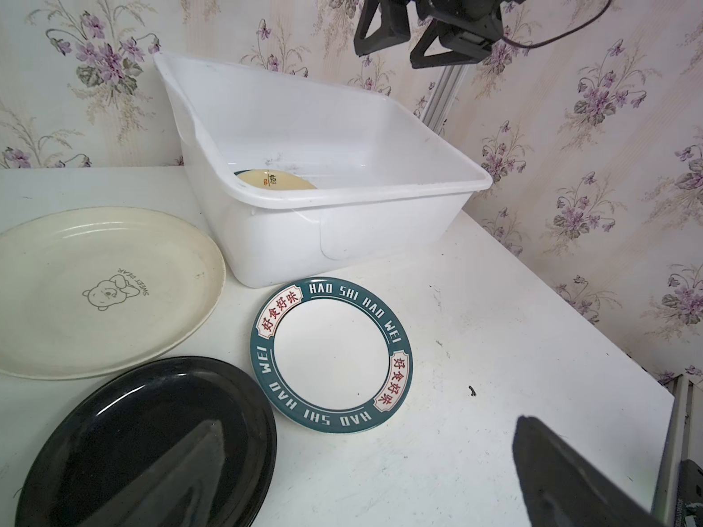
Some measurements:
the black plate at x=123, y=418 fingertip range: 0.24 m
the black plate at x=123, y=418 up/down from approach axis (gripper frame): down: 0.11 m
